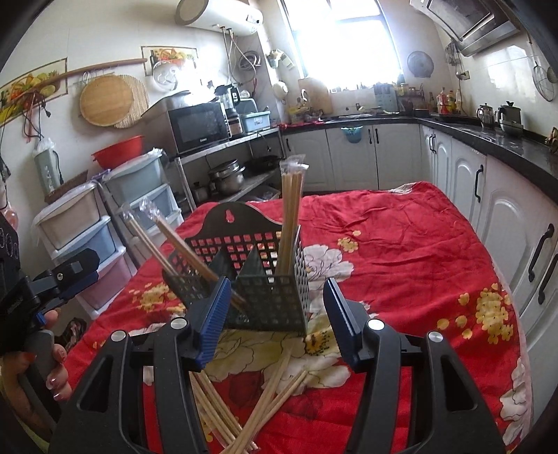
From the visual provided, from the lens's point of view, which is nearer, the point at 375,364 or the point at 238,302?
the point at 375,364

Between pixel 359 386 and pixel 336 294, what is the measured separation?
6.16 inches

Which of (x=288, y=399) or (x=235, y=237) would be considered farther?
(x=235, y=237)

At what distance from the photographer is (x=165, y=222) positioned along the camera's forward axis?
0.20 metres

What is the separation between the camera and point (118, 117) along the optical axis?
34.41 inches

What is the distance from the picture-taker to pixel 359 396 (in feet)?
0.51

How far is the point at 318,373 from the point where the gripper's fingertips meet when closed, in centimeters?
14.3

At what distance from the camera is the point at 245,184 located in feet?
5.09

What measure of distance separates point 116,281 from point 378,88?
2597 millimetres

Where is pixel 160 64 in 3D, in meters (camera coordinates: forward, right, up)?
(1.033, -0.848, 1.209)

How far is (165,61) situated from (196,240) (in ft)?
5.35

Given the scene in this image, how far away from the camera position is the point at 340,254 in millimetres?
363

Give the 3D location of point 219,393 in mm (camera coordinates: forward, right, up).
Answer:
(188, -67, -190)

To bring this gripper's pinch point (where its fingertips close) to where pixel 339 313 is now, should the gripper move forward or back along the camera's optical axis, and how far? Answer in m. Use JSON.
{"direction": "back", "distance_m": 0.040}

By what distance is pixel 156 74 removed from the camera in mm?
1038

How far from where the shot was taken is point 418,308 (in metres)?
0.21

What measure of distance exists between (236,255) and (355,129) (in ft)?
5.16

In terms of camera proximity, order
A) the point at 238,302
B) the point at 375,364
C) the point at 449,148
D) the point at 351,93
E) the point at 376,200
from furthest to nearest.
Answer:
1. the point at 351,93
2. the point at 449,148
3. the point at 376,200
4. the point at 238,302
5. the point at 375,364

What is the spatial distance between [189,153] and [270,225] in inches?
39.31

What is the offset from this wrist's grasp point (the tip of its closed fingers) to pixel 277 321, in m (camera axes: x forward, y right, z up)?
(0.119, -0.001, -0.077)

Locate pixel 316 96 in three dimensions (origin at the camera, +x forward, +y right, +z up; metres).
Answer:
(1.963, 0.421, 1.434)

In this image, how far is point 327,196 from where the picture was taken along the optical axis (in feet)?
1.93

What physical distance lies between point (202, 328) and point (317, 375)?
181mm

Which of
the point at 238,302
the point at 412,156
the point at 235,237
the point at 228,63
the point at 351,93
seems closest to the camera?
the point at 238,302

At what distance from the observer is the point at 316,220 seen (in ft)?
1.60

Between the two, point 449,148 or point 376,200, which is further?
point 449,148

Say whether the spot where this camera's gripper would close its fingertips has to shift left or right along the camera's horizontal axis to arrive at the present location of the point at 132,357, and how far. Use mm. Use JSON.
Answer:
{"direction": "left", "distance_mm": 56}
